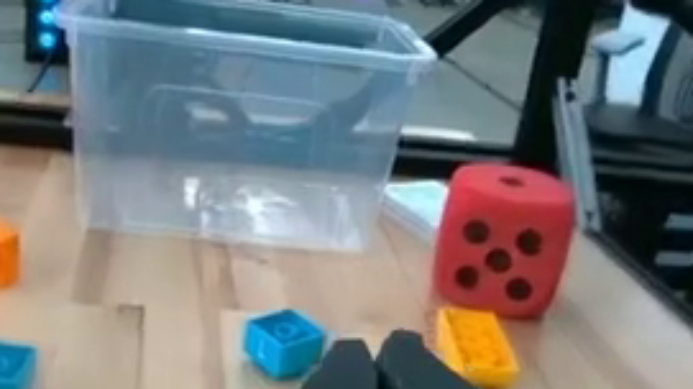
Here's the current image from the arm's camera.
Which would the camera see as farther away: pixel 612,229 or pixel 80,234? Pixel 612,229
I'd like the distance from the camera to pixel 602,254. 681 mm
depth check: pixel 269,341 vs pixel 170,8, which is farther Pixel 170,8
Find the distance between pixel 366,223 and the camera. 594 mm
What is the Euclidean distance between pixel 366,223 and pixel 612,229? 374 mm
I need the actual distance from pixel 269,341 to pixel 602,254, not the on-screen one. 352 mm
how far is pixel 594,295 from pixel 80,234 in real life 365 mm
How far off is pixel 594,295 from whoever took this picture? 600 mm
